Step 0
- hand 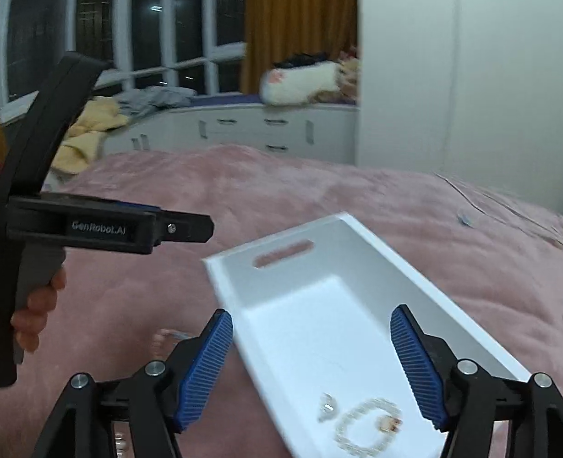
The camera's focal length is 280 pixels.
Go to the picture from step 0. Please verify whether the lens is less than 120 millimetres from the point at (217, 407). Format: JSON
{"result": false}

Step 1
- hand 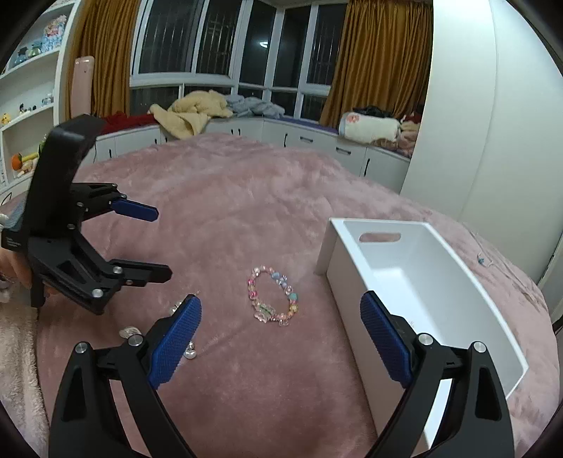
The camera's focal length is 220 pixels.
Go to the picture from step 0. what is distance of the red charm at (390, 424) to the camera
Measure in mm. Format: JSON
{"result_mm": 210}

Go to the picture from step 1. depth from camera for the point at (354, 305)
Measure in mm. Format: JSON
{"result_mm": 216}

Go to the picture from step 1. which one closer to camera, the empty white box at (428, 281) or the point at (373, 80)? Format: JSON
{"result": "empty white box at (428, 281)"}

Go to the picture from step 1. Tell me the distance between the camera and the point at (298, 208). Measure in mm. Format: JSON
{"result_mm": 434}

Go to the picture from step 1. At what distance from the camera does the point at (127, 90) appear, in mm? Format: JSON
{"result_mm": 1134}

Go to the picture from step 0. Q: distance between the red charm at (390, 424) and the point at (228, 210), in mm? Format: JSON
{"result_mm": 438}

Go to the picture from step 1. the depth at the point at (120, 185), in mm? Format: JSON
{"result_mm": 486}

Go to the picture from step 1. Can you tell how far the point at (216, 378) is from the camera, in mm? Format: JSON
{"result_mm": 173}

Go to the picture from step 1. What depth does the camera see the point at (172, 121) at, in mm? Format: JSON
{"result_mm": 1243}

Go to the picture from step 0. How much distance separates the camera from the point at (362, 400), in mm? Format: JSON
{"result_mm": 241}

